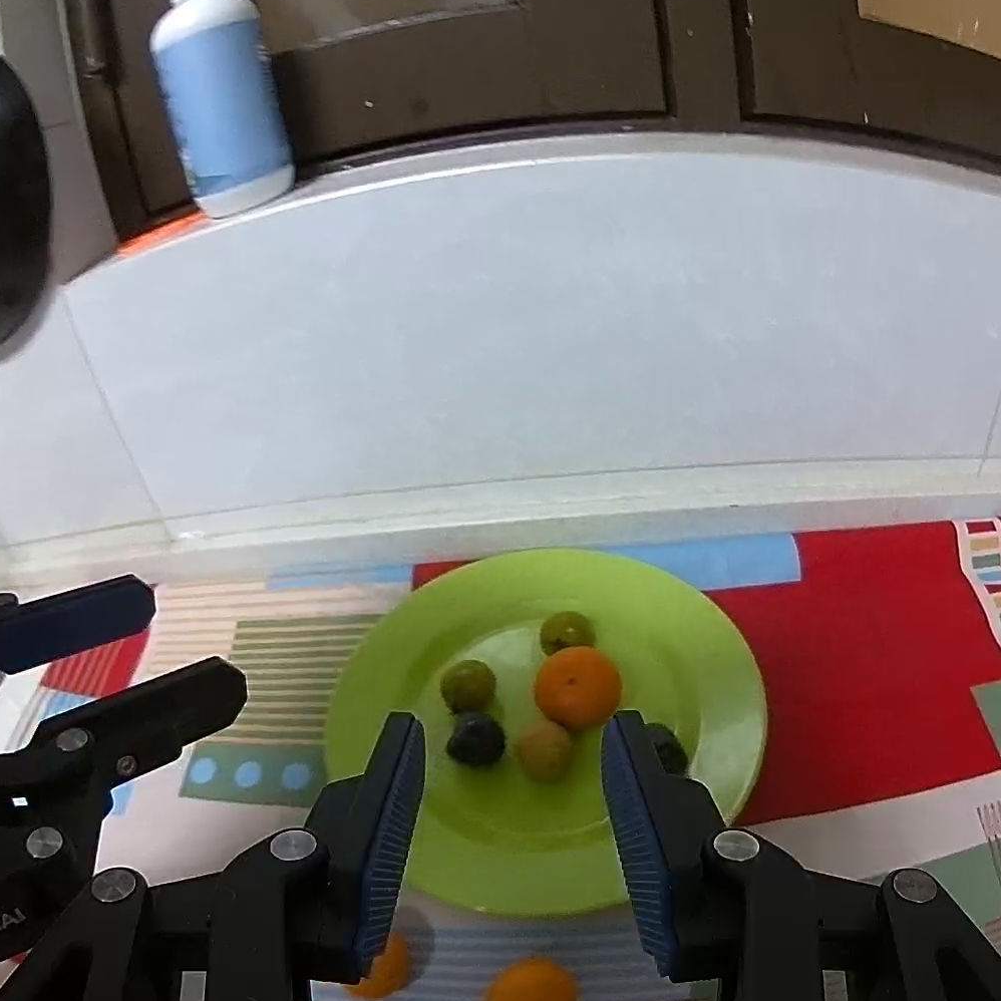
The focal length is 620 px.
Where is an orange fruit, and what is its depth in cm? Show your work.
Location: (579, 680)
Endpoints: (534, 688), (621, 688)
Size in pixels = 621 - 534 = 87 px
Real size ≈ 4.1 cm
Depth = focal length · real size / size in pixels = 620 · 4.1 / 87 = 29.2 cm
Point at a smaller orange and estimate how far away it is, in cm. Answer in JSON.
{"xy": [389, 970], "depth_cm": 20.3}
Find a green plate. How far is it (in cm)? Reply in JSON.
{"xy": [501, 844], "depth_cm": 25.6}
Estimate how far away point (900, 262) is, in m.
0.259
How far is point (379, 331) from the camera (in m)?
0.307
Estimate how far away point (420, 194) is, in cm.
25.7
